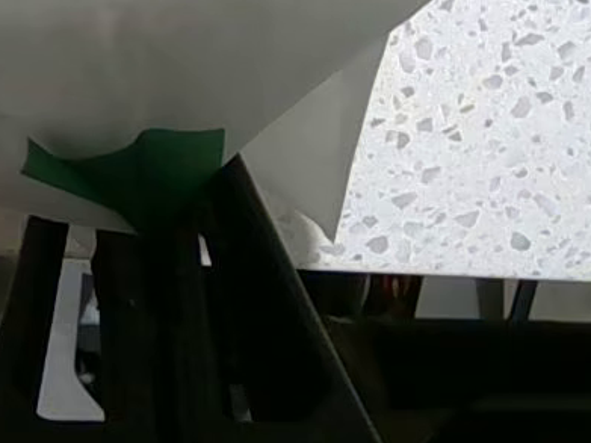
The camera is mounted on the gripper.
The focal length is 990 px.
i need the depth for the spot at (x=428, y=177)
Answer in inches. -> 9.0 in from the camera.
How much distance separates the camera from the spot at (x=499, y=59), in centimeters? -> I'd estimate 22.1 cm.
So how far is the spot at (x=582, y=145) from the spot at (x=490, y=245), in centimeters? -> roughly 2.9 cm
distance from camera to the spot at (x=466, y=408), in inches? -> I'd estimate 17.4 in.
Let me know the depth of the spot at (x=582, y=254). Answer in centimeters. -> Around 24.9 cm.
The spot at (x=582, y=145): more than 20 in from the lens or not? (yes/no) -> No
